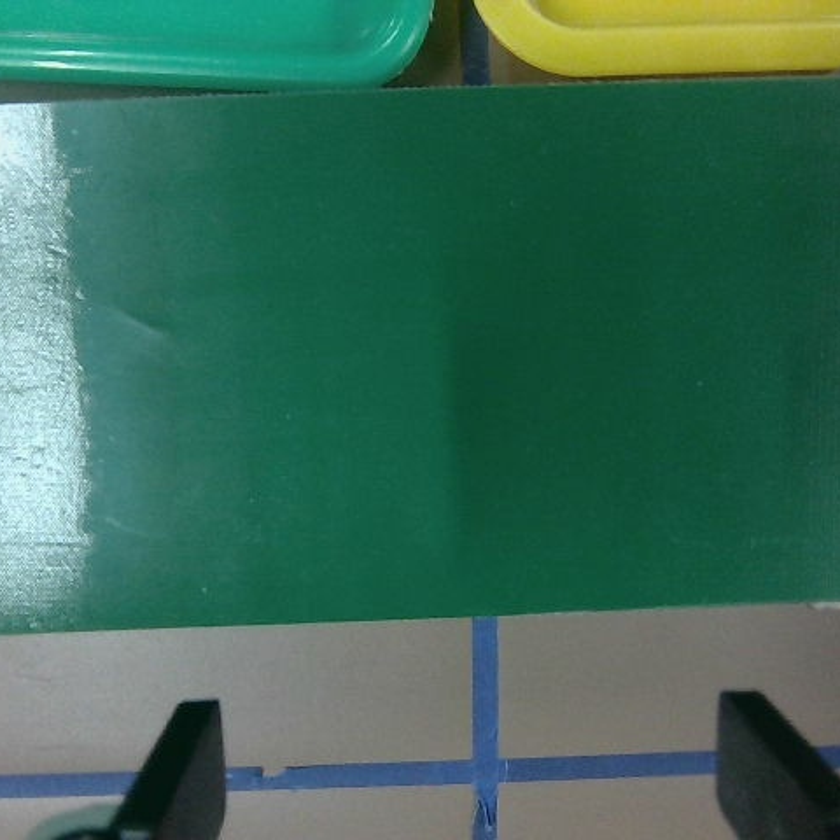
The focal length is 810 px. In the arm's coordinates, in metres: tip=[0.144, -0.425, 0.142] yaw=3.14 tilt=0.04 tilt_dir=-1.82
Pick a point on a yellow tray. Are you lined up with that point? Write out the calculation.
Yellow tray: at (566, 35)
Where the gripper would land: (442, 597)
Error right in the image ≈ 0.044 m
Error up in the image ≈ 0.170 m
Image right, in the arm's axes = (cos(yaw), sin(yaw)) = (cos(3.14), sin(3.14)) = (-1.000, 0.002)
Image up, in the arm's axes = (-sin(yaw), cos(yaw)) = (-0.002, -1.000)
Move = error right * image right + error up * image up = 0.044 * (-1.000, 0.002) + 0.170 * (-0.002, -1.000) = (-0.044, -0.170) m
New position = tip + move = (0.144, -0.425) + (-0.044, -0.170) = (0.100, -0.595) m
Distance to move = sqrt((-0.044)^2 + (-0.170)^2) = 0.176 m
Lined up (within 0.02 m)? 0.176 >= 0.02, so no
